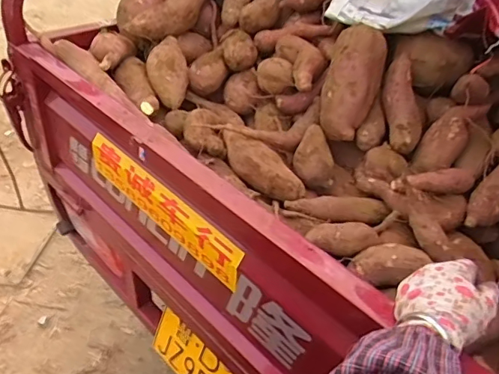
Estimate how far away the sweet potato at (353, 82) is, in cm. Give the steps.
Edges: (367, 26), (336, 141)
True size ≈ 20.7 cm
Apparent size = √((367 − 336)² + (141 − 26)²) = 119 px
Focal length ≈ 470 px
Depth = focal length × true size ÷ apparent size = 470 × 20.7 ÷ 119 = 81.8 cm
